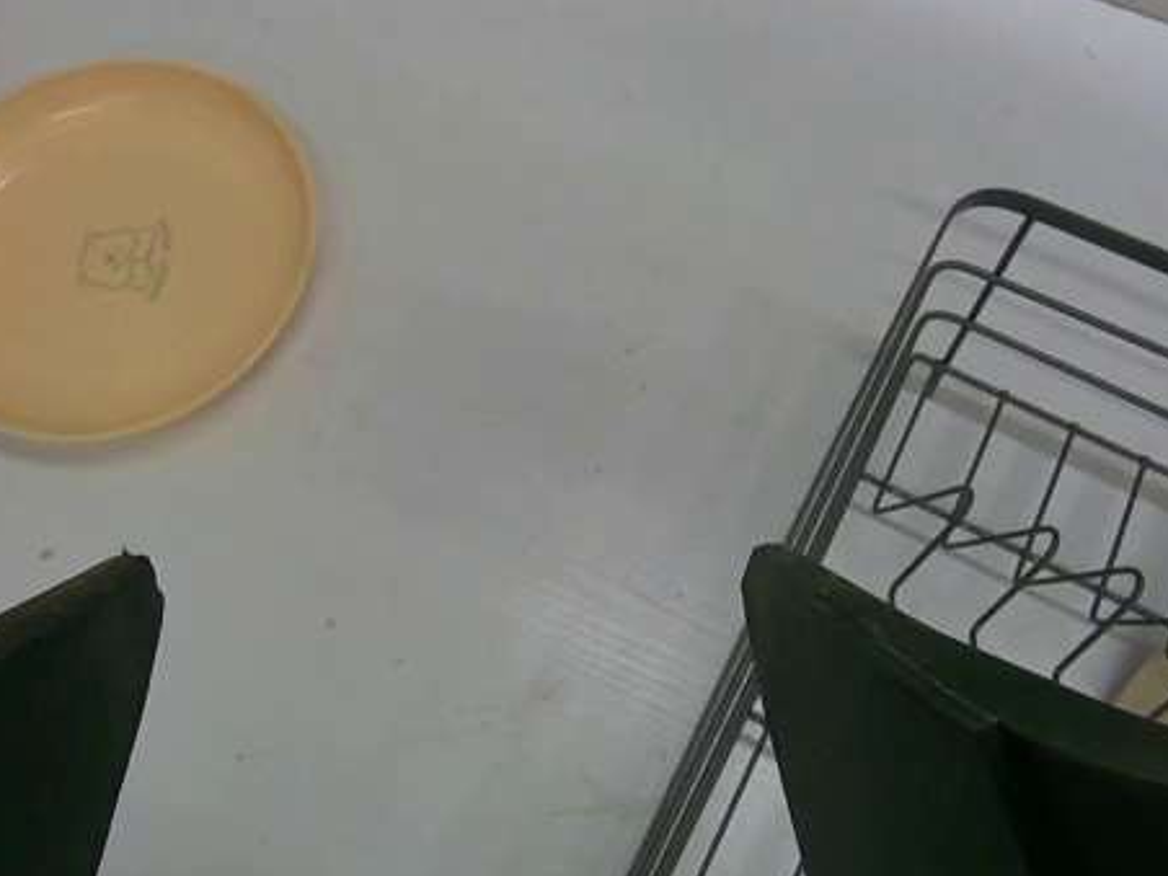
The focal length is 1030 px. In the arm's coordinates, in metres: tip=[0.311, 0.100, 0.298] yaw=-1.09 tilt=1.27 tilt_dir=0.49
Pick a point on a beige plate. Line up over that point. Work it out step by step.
Beige plate: at (104, 244)
Going straight down, the gripper lands at: (498, 758)
Error right in the image ≈ -0.183 m
Error up in the image ≈ 0.235 m
Image right, in the arm's axes = (cos(yaw), sin(yaw)) = (cos(-1.09), sin(-1.09)) = (0.462, -0.887)
Image up, in the arm's axes = (-sin(yaw), cos(yaw)) = (0.887, 0.462)
Move = error right * image right + error up * image up = -0.183 * (0.462, -0.887) + 0.235 * (0.887, 0.462) = (0.124, 0.271) m
New position = tip + move = (0.311, 0.100) + (0.124, 0.271) = (0.435, 0.371) m
Length of the move = sqrt(0.124^2 + 0.271^2) = 0.298 m
Already lined up (within 0.02 m)? 0.298 >= 0.02, so no
